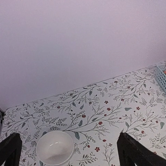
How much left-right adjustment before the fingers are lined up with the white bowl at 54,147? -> Close to 4.9 centimetres left.
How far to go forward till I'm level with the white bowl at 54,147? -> 15.8 centimetres.
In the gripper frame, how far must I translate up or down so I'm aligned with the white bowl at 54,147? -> Go 26.5 centimetres down.
